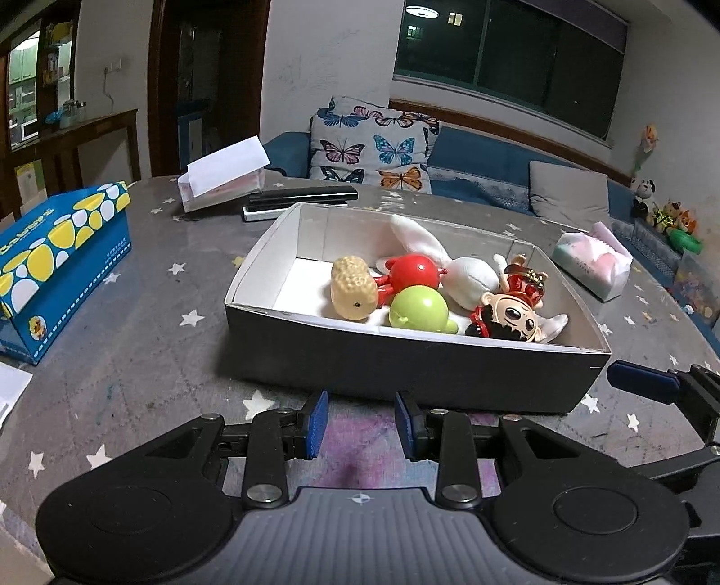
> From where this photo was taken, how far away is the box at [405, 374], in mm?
217 millimeters
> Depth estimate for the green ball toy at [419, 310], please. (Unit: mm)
259 millimeters
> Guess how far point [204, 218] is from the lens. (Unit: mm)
449 millimeters
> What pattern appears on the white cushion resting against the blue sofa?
The cushion is decorated with a pattern of multicoloured butterflies.
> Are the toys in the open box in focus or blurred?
They are in focus.
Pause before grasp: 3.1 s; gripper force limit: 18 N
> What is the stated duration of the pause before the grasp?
3.1 s
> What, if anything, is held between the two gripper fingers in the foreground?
Nothing; the gripper is empty.
